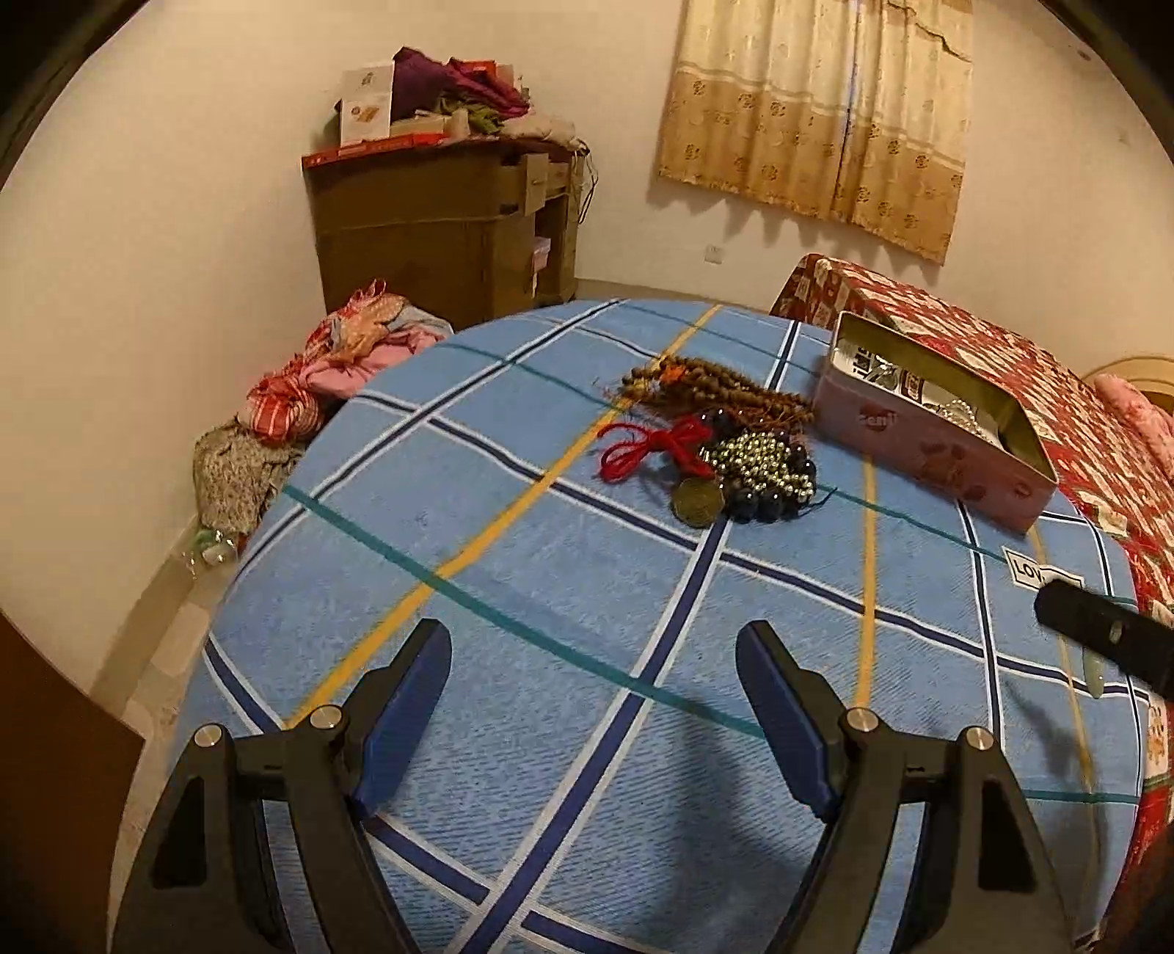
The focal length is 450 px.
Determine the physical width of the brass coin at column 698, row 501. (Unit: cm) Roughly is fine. 2 cm
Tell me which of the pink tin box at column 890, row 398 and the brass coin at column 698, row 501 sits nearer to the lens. the brass coin
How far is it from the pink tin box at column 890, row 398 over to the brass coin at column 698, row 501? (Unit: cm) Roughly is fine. 15 cm
